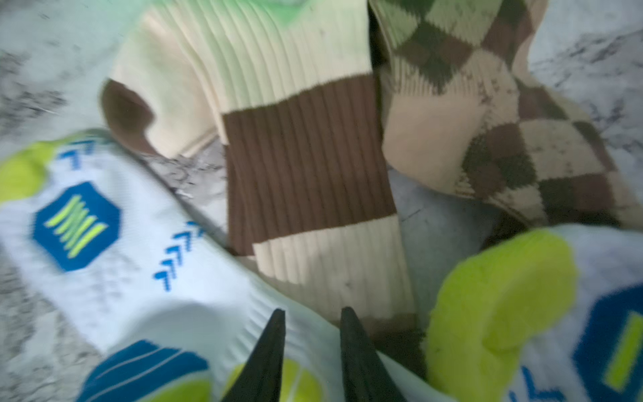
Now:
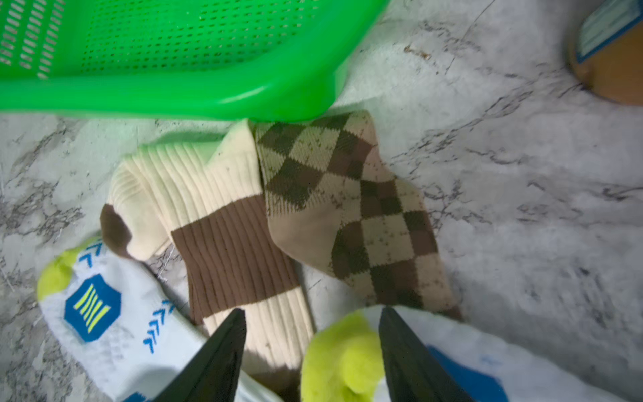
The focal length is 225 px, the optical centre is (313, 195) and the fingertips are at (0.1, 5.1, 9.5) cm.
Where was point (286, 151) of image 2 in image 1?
[421, 11]
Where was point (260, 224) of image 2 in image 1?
[356, 121]
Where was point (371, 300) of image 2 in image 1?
[539, 224]
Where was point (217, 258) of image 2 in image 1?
[284, 163]
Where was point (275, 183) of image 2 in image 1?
[408, 50]
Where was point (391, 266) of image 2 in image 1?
[572, 181]
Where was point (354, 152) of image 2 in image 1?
[517, 29]
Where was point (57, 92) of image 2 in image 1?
out of view
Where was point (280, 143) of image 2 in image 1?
[411, 1]
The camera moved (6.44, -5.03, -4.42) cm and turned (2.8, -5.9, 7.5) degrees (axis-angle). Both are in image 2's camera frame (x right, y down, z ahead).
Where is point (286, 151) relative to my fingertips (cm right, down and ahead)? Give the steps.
In image 1: (421, 11)
Lens distortion: small
Corrected for the turn = (421, 11) rotated by (-2.8, 5.9, -7.5) degrees = (421, 6)
Disparity in y = 6 - 151 = -145 px
Pixels from centre = 6 - 195 = -189 px
Depth = (focal length * move down - pixels from centre * move ahead) / disparity = (225 * (-5.03) - (-189) * (-4.42)) / (-145) = (-1131.75 - 835.38) / (-145) = -1967.13 / (-145) = 13.6 cm
Right of the camera ≈ -1.6 cm
Down from the camera ≈ -2.4 cm
From the fingertips = (right, down, depth) - fingertips = (-1.6, -2.4, 13.6) - (0.1, 5.1, 9.5) = (-1.7, -7.5, 4.1) cm
Between the fingers? no
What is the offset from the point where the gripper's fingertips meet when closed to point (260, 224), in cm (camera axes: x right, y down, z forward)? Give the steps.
In image 1: (356, 121)
Lens distortion: small
Corrected for the turn = (356, 121) rotated by (-2.8, 5.9, -7.5) degrees = (370, 125)
Disparity in x = 370 - 260 = 110 px
Pixels from centre = 370 - 313 = 57 px
Depth = (focal length * move right - pixels from centre * move ahead) / disparity = (225 * 6.44 - 57 * (-4.42)) / 110 = (1449 - (-251.94)) / 110 = 1700.94 / 110 = 15.5 cm
Right of the camera = (x - centre x) * depth / focal length = (260 - 313) * 15.5 / 225 = -3.7 cm
Down from the camera = (y - centre y) * depth / focal length = (224 - 195) * 15.5 / 225 = 2.0 cm
From the fingertips = (right, down, depth) - fingertips = (-3.7, 2.0, 15.5) - (0.1, 5.1, 9.5) = (-3.8, -3.1, 6.0) cm
Between the fingers? no
